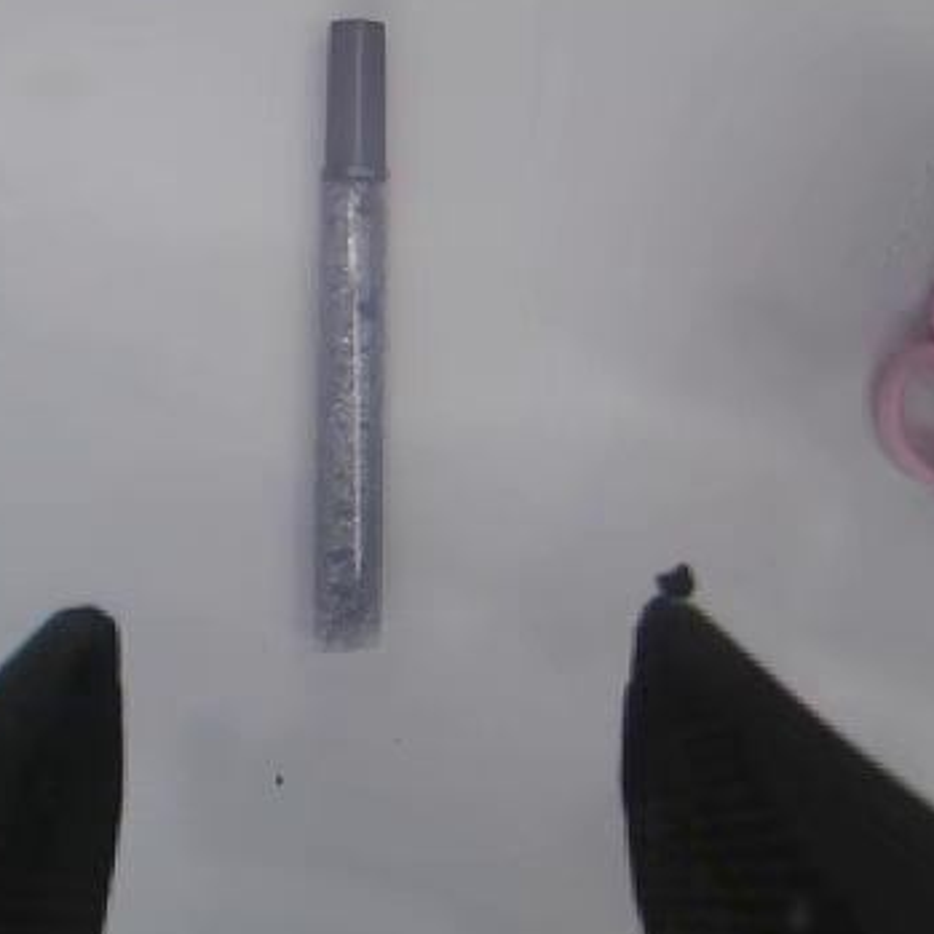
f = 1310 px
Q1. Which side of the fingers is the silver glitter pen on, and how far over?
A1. left: 0.3 cm

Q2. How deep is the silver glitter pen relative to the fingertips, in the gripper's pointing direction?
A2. ~15.0 cm

